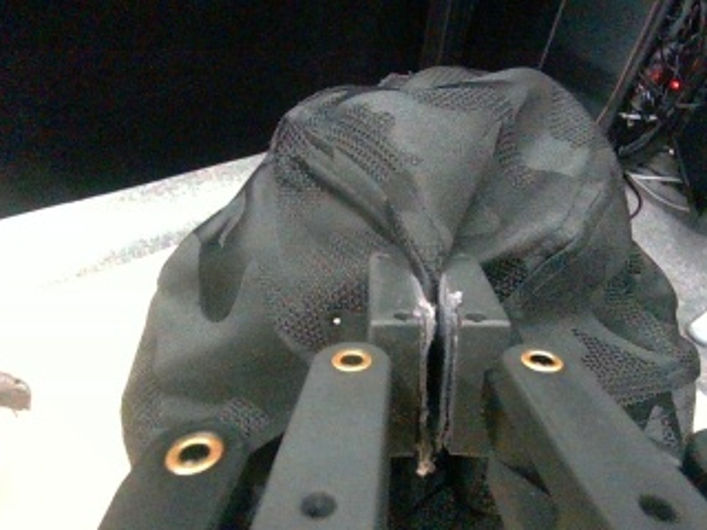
The estimated depth of the surface at (14, 389) from the camera is 324 mm.
The surface at (425, 47) appears at a camera distance of 1450 mm.
A string stretched from the surface at (1, 195) to the surface at (425, 47) would measure 1203 mm.
Taking depth into account, the surface at (434, 232) and the surface at (202, 109) are 1312 mm apart.
The surface at (418, 347) lies at a distance from the surface at (14, 389) of about 344 mm.
The surface at (418, 347) lies at roughly 82 mm from the camera.
The camera depth at the surface at (202, 109) is 1288 mm.
The nearer to the camera, of the surface at (1, 195) and the surface at (434, 232), is the surface at (434, 232).
